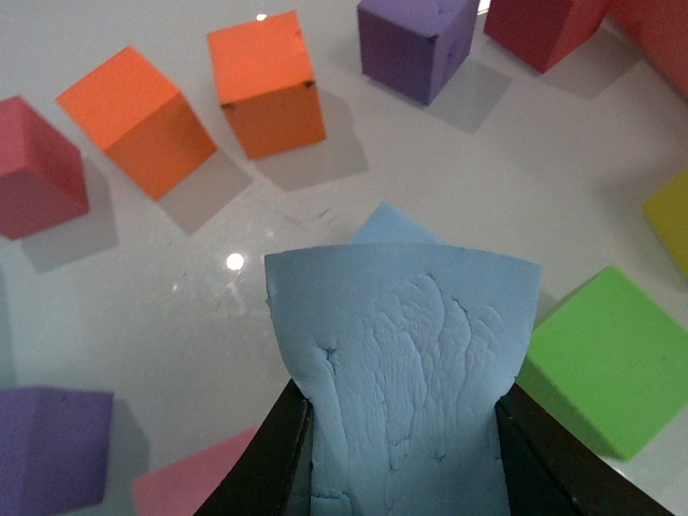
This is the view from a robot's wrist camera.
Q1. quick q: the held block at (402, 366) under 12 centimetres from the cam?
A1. Yes

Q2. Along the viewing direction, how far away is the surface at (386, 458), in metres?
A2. About 0.082 metres

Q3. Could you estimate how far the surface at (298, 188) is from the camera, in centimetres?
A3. About 30.2 centimetres

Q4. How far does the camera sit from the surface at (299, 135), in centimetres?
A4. About 29.8 centimetres

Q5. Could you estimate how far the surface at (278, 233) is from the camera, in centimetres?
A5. About 29.2 centimetres

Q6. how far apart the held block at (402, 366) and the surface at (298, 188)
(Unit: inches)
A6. About 9.2 inches

